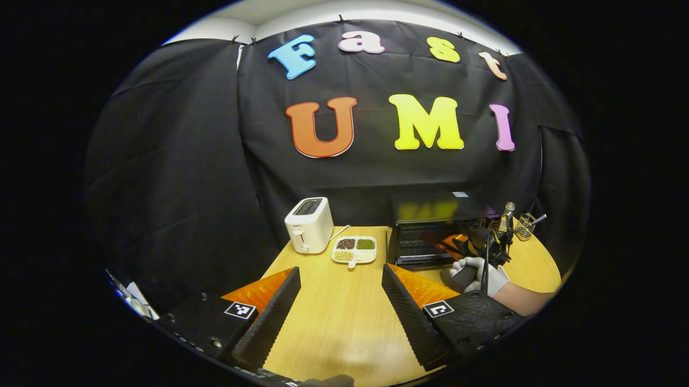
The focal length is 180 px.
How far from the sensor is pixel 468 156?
61.1cm

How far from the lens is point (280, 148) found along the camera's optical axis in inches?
26.47

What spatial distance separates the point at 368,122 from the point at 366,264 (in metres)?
0.599

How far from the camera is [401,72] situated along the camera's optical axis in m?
0.535

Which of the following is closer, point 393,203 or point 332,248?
point 393,203

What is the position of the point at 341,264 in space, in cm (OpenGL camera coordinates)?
(-0.4, -24.0, -50.0)

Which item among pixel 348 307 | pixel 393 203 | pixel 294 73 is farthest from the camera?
pixel 294 73

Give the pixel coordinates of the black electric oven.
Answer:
(426, 236)

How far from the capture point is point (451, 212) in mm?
390

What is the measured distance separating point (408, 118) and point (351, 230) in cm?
58.3

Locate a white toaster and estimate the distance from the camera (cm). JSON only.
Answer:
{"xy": [309, 223], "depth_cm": 49.5}

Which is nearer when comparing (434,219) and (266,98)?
(434,219)

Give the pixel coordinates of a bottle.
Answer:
[507, 214]

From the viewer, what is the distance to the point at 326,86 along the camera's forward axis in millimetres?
587

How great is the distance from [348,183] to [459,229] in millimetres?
482

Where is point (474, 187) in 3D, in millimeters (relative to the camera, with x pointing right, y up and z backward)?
(640, 48, -657)

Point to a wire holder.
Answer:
(525, 226)

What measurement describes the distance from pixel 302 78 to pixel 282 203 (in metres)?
0.669

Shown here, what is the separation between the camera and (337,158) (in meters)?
0.691

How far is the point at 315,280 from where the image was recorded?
1.426 ft

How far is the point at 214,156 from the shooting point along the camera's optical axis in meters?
0.500
